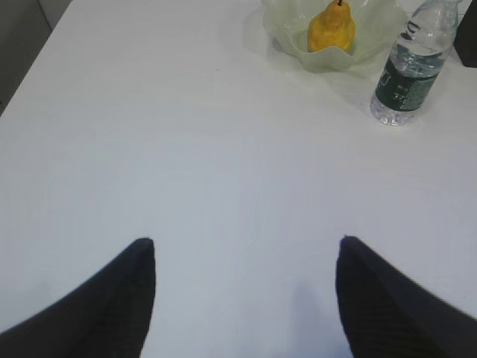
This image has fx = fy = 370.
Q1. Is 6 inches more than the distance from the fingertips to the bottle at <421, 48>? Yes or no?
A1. No.

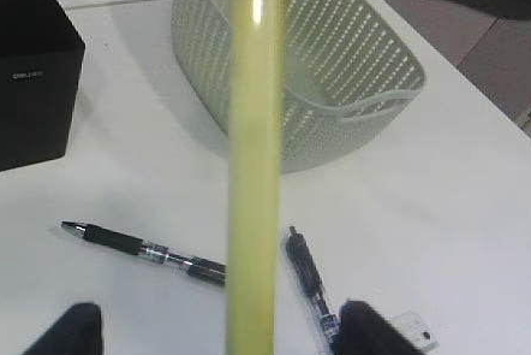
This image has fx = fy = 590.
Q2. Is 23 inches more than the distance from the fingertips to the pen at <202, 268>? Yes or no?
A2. Yes.

